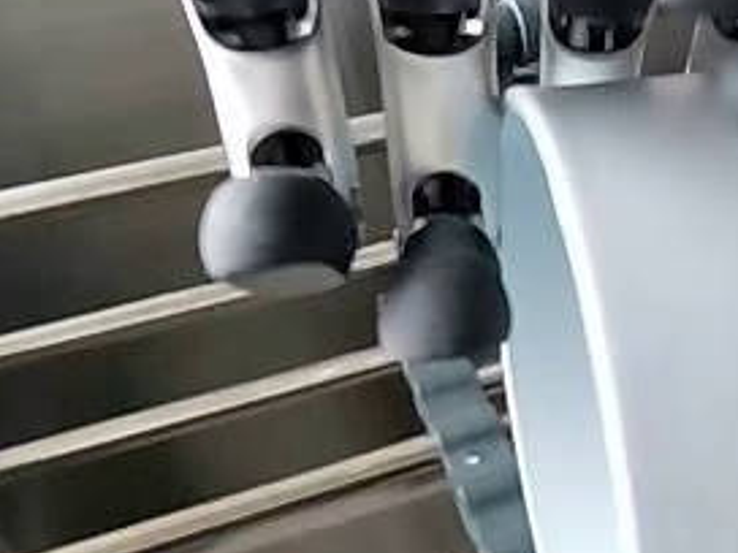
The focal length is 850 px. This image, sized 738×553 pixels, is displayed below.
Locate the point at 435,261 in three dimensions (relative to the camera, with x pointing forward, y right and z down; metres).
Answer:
(0.139, 0.011, -0.002)

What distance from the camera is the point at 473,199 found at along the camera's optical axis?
0.156m

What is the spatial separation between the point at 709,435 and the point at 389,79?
3.51 inches

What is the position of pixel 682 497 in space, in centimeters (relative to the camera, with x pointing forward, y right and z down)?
(8.2, 3.2, 2.3)

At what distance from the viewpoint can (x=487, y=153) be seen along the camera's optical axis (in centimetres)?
15.3

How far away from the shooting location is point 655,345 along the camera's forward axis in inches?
3.36

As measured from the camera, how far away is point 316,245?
0.131 metres

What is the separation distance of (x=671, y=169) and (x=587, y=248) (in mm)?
16

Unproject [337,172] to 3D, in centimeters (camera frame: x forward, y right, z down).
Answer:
(14.3, -0.4, -1.6)

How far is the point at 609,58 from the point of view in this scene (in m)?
0.137

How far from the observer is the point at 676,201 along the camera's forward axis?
0.094m

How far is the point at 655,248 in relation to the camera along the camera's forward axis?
0.091 meters

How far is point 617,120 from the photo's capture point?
10.6 cm

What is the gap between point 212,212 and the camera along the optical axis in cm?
13.6
